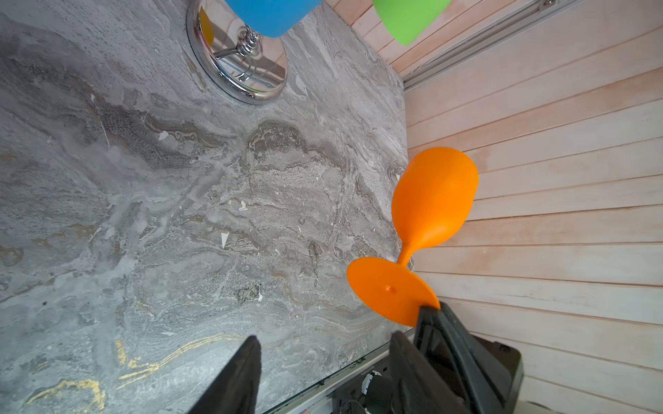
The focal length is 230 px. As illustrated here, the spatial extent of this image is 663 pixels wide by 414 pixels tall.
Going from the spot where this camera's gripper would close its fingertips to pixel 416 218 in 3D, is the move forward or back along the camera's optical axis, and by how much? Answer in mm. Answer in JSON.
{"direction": "forward", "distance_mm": 126}

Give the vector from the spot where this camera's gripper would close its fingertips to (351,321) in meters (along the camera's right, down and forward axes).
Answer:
(0.053, 0.148, 0.364)

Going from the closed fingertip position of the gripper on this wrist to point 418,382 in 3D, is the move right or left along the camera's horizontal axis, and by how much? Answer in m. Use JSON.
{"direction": "right", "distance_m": 0.028}

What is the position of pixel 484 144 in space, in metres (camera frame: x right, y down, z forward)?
(0.437, -0.176, 0.632)

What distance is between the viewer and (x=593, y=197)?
49.1 centimetres

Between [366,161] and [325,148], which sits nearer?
[325,148]

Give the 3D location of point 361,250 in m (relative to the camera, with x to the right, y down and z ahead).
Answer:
(0.078, 0.075, 0.502)

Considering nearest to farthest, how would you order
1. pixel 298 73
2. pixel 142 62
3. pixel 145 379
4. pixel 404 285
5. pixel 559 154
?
pixel 404 285
pixel 145 379
pixel 142 62
pixel 298 73
pixel 559 154

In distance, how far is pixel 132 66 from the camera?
25.3cm

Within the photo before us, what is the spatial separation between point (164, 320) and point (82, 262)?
0.091 m

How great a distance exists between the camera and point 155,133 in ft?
0.861

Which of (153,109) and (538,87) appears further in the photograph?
(538,87)

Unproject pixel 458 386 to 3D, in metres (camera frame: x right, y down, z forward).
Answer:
(0.099, 0.120, 0.172)

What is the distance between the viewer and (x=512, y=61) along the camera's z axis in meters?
0.597

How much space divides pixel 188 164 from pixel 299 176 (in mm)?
171

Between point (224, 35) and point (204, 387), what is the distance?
0.416 meters

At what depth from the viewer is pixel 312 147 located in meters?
0.431

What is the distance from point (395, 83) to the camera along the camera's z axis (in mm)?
700

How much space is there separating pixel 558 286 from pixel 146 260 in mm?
771

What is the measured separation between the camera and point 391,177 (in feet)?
2.054

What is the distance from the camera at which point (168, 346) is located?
251 millimetres

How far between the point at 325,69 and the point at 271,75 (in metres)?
0.167

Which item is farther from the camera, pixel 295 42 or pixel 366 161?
pixel 366 161

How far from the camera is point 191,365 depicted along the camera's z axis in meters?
0.264

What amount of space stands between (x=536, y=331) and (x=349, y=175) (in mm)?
554

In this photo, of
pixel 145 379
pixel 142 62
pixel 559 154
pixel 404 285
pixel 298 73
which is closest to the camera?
pixel 404 285

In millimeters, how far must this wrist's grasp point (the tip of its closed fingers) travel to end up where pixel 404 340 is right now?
32
